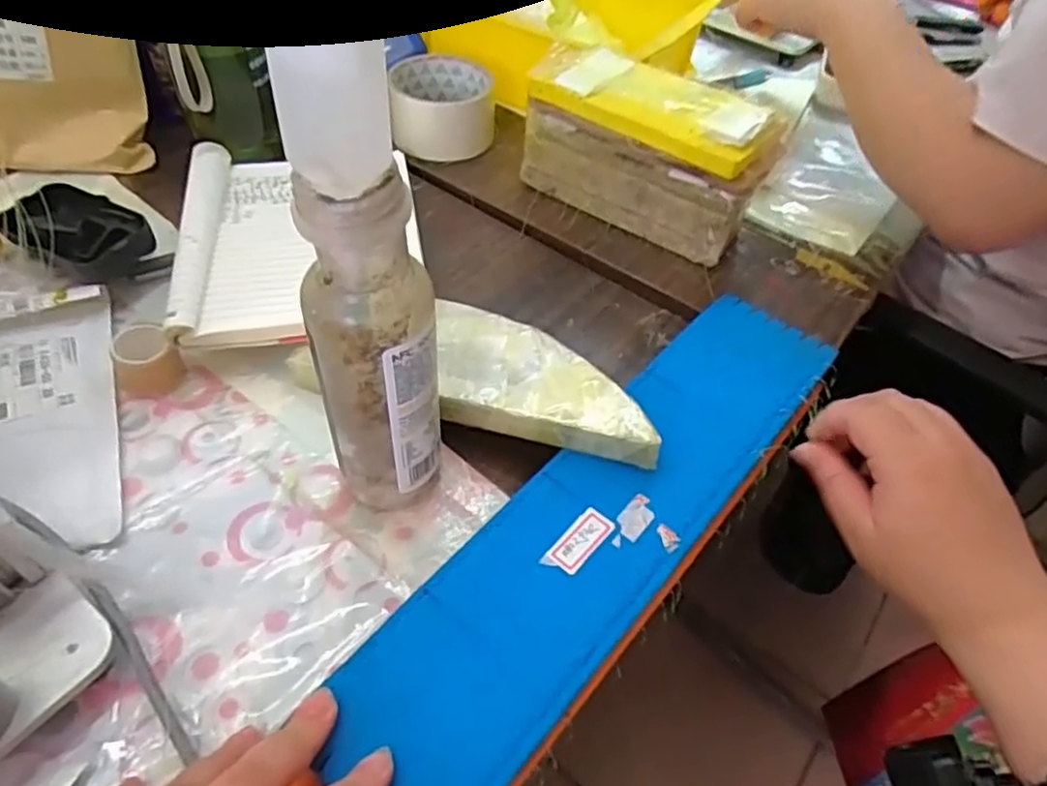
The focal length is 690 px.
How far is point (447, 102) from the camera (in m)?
0.530
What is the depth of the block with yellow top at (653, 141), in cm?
48.0
